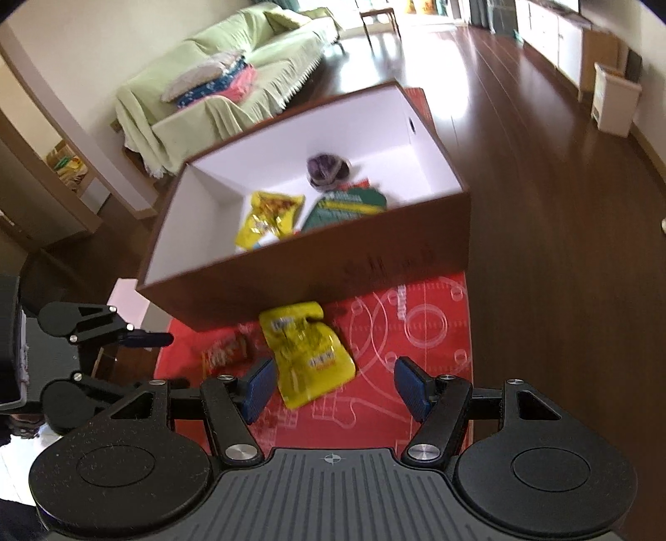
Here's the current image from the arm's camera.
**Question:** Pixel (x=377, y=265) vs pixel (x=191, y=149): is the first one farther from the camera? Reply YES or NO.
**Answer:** NO

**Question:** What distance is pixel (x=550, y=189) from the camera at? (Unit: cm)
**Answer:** 109 cm

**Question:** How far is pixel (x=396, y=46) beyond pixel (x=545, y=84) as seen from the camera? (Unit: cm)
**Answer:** 89 cm

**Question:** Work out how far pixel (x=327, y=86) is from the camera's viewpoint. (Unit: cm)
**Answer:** 216 cm

